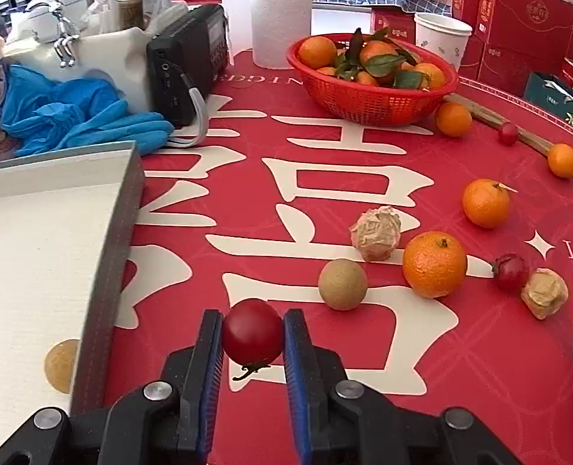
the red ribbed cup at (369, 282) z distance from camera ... Not in the image.
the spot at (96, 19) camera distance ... 243 mm.
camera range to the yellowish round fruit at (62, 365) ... 133 mm.
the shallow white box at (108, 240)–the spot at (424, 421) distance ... 165 mm.
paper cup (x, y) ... (442, 40)
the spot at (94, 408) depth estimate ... 131 mm.
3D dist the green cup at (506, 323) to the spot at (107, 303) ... Not in this picture.
